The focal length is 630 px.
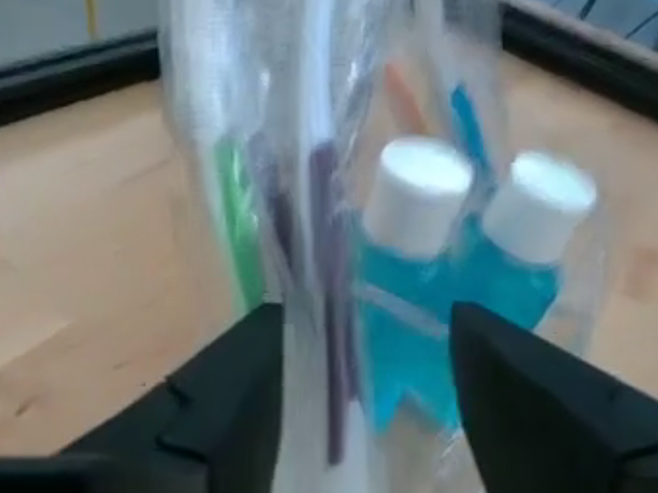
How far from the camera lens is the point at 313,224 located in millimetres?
109

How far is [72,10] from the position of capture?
7.393 feet

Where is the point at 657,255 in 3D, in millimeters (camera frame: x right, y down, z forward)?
(167, 4, 325)

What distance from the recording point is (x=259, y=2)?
3.93 inches

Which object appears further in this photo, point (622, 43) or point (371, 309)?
point (622, 43)

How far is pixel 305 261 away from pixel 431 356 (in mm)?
79

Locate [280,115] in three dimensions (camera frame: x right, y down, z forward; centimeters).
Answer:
(-0.8, -2.2, 10.5)

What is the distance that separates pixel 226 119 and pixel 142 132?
0.208m

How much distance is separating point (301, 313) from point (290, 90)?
0.039m

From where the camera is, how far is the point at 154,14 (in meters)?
2.385

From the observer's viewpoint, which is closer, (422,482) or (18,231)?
(422,482)

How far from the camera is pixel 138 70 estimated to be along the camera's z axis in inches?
12.78

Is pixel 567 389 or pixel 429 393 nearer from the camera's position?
pixel 567 389

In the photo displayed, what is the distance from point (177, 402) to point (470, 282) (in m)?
0.114

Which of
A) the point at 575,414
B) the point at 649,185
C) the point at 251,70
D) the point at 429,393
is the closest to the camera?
the point at 575,414

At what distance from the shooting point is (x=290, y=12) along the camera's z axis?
0.100 metres

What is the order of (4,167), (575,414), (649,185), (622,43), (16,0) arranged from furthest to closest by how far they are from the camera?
(16,0)
(622,43)
(649,185)
(4,167)
(575,414)

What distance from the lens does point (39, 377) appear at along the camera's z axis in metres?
0.188

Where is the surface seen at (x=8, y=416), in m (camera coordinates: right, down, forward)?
(-0.091, 0.048, 0.177)

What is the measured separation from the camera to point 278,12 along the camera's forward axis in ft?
0.329

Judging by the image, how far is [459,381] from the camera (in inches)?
4.04

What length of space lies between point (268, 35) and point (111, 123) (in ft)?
0.713
